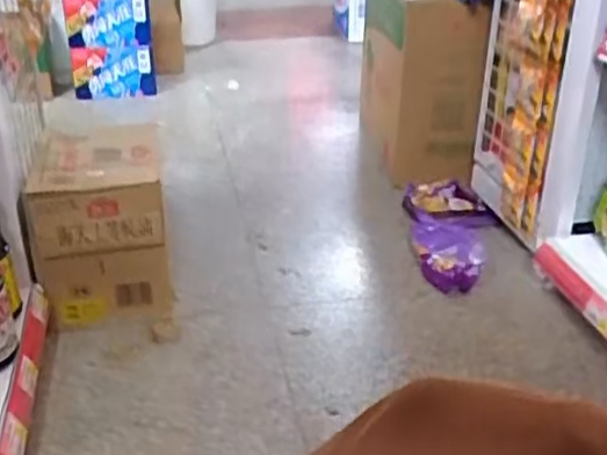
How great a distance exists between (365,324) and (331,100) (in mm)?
1000

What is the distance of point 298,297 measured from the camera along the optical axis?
56.05 inches

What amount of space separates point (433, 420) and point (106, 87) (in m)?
1.849

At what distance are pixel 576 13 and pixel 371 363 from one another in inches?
25.67

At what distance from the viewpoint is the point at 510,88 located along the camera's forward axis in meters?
1.564

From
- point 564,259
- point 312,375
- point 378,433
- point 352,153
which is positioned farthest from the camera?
point 352,153

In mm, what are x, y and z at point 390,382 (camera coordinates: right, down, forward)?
(138, 246, 1212)

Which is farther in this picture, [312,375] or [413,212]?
[413,212]

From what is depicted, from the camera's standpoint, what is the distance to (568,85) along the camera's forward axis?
132.0cm

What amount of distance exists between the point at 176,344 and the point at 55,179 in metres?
0.336

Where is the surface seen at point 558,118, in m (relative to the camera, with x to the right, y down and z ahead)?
(0.448, -0.191, 1.356)

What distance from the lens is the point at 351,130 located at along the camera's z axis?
7.117ft

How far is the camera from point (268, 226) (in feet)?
5.290

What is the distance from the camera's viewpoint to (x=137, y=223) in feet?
3.975

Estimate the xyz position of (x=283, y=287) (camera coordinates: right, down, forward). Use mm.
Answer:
(-38, 113, 1435)

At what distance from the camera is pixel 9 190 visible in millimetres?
1187

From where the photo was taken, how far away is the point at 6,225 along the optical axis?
115.5cm

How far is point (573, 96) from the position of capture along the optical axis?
1327mm

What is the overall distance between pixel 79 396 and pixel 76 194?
31.6 cm

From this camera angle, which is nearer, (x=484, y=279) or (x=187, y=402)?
(x=187, y=402)

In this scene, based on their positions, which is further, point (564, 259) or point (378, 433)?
point (564, 259)

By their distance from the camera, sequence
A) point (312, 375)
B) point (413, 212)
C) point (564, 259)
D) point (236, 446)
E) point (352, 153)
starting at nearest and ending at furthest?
point (236, 446)
point (312, 375)
point (564, 259)
point (413, 212)
point (352, 153)

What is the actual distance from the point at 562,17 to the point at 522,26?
7.3cm
